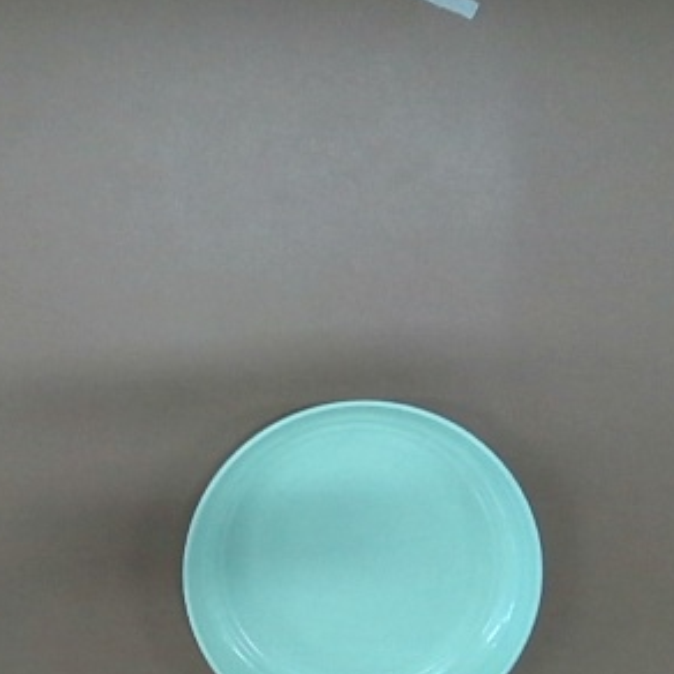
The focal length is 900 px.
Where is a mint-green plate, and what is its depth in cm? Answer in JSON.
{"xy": [368, 571], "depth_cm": 51.3}
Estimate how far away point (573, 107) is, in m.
0.484
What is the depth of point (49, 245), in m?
0.503
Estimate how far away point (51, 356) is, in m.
0.510
